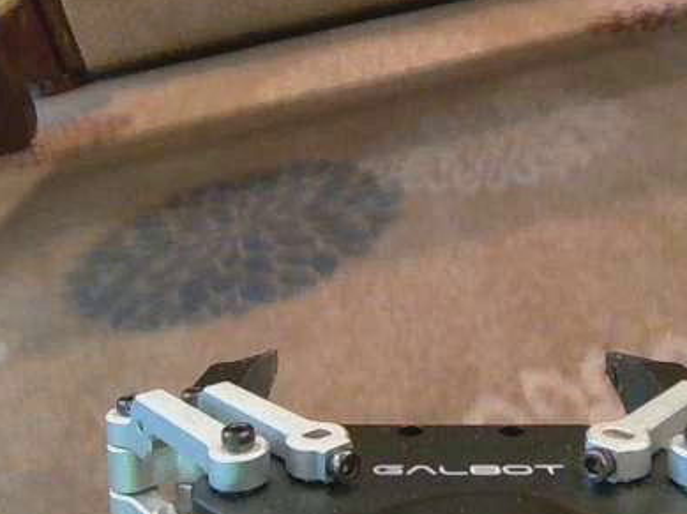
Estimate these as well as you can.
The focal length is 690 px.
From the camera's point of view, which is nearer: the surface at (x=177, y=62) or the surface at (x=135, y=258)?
surface at (x=135, y=258)
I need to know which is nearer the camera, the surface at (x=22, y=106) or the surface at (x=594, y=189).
surface at (x=594, y=189)
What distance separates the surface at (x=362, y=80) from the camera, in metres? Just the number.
1.26
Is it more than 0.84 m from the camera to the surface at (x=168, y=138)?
yep
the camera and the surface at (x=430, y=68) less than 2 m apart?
yep
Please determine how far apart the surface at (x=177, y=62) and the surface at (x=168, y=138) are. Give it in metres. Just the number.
0.71
